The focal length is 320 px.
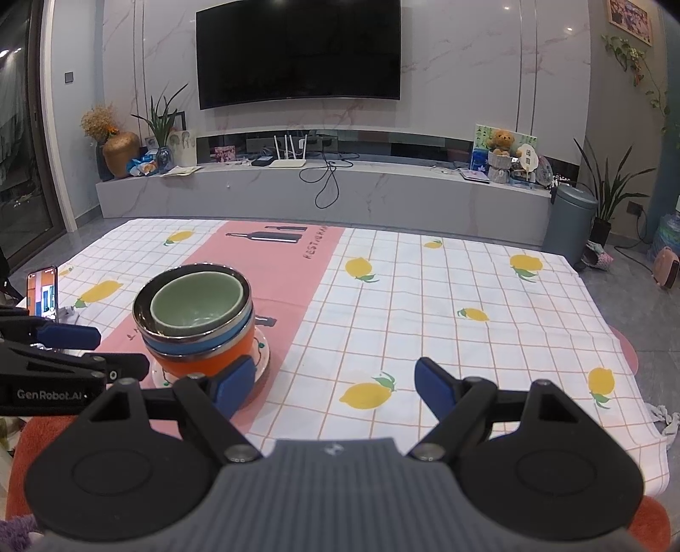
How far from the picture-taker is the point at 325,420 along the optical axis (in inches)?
12.42

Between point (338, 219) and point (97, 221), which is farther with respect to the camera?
point (97, 221)

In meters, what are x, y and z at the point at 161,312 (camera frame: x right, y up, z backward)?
(-0.177, -0.028, -0.286)

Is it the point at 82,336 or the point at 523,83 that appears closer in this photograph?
the point at 82,336

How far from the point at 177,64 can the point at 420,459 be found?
2410 millimetres

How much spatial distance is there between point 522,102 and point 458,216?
2.713 feet

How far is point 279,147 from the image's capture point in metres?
1.780

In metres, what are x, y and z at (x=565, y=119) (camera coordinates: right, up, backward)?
(1.379, 0.997, -1.341)

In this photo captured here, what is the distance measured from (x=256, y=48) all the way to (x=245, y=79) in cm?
20.4

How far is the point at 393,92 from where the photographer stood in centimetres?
145.2

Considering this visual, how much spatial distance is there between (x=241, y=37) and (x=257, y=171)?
856mm

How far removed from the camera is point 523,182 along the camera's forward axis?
1.515 meters

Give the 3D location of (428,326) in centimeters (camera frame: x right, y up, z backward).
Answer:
(13.2, -5.8, -43.9)

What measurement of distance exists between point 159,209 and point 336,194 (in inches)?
50.20

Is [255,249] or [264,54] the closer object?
[255,249]

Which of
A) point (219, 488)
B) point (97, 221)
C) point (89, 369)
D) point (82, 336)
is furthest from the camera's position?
point (97, 221)

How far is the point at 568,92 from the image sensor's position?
1241 mm

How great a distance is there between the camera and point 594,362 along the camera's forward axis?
1.150 ft

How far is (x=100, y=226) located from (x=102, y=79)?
4.243 ft

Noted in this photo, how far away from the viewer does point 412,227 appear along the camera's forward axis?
1.695 m

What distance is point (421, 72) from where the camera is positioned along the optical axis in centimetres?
142.9

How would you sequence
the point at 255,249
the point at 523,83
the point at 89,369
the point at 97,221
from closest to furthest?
the point at 89,369 → the point at 255,249 → the point at 523,83 → the point at 97,221

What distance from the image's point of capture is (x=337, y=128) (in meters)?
1.720
